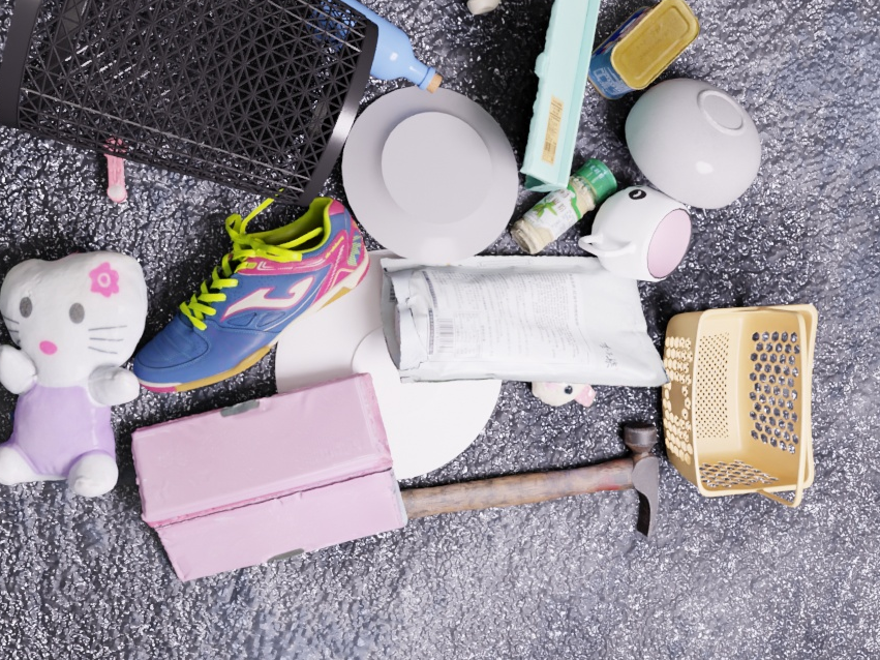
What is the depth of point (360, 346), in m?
0.907
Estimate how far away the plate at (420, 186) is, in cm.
89.1
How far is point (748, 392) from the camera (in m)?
0.866
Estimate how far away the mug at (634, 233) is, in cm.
91.6
